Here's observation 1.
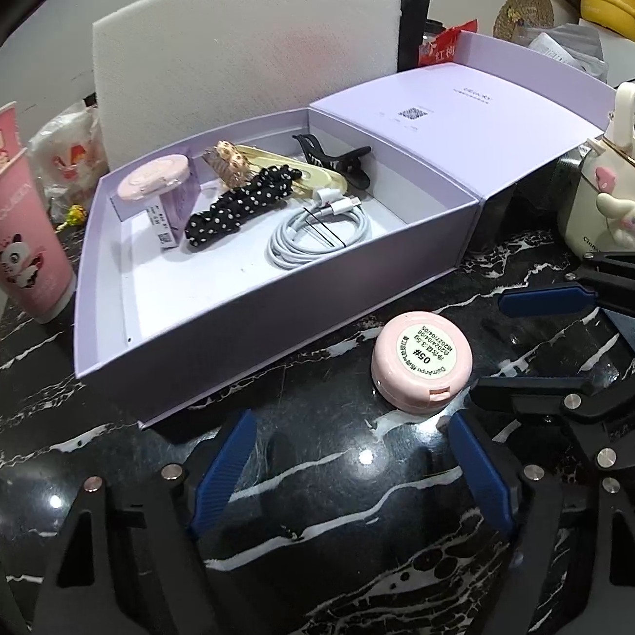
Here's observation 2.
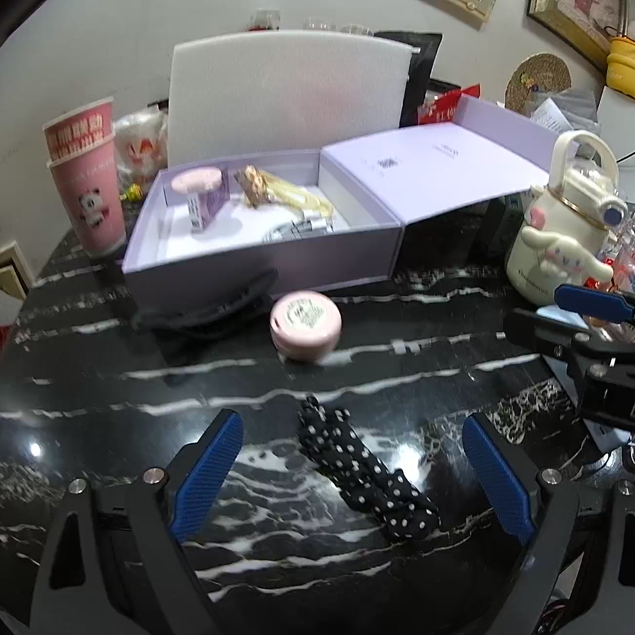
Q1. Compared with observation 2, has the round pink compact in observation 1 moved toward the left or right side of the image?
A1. right

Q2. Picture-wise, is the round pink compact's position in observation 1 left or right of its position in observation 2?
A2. right

